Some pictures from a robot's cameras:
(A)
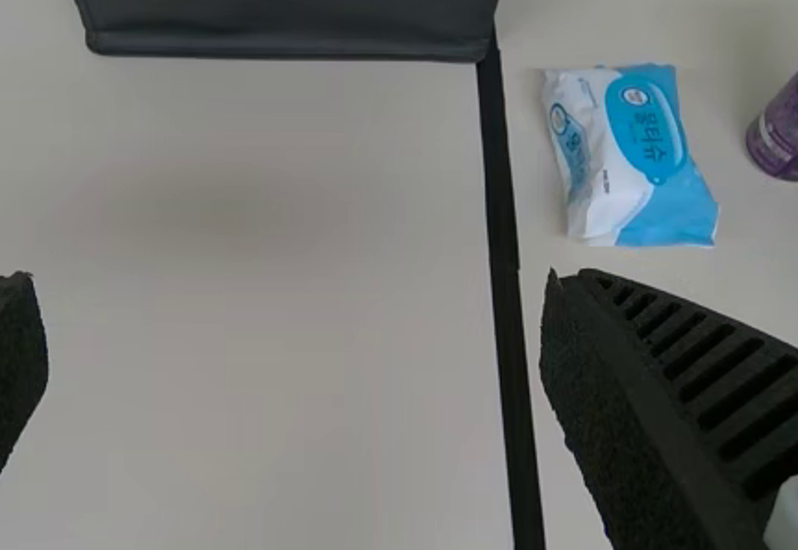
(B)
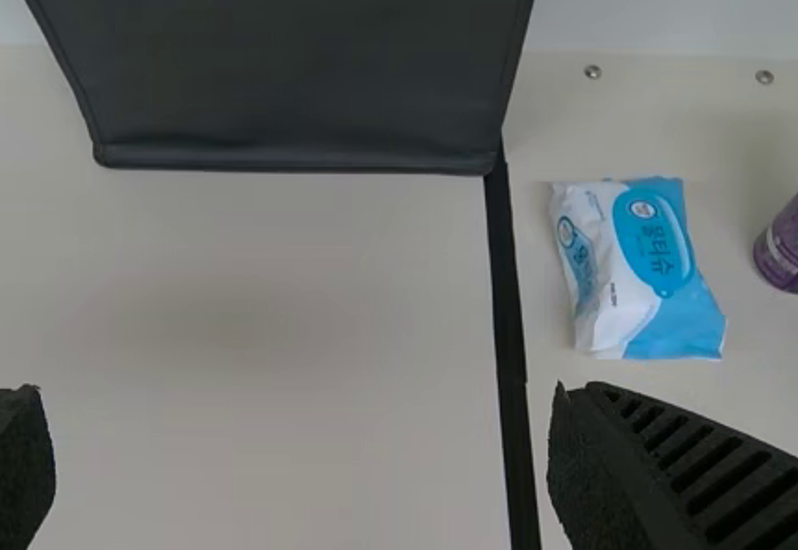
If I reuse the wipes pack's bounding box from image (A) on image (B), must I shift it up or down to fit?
Down.
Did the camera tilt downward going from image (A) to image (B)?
No.
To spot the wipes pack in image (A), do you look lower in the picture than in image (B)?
No.
